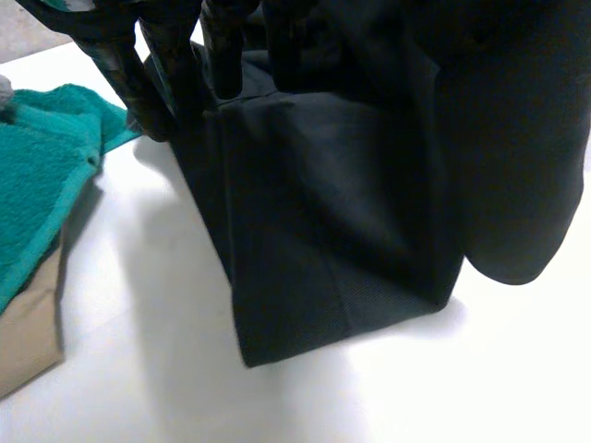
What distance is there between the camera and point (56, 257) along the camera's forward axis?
15.3 centimetres

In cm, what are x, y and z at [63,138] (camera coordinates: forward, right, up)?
(19.0, -12.3, 4.5)

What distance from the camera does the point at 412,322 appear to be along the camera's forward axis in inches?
5.25

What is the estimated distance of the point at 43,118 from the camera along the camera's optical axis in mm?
203

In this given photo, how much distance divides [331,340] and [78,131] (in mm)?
178

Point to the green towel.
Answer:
[37, 176]

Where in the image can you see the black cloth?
[351, 185]

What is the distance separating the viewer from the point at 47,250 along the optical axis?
154 millimetres

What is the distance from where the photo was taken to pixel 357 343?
129 mm

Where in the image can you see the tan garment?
(23, 333)

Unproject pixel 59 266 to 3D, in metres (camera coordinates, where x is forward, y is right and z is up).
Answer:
(0.151, -0.099, -0.018)

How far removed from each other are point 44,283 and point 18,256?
0.016 meters

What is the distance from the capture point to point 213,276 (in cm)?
14.7

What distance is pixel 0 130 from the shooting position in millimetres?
181

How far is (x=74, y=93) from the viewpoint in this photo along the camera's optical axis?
0.777 feet
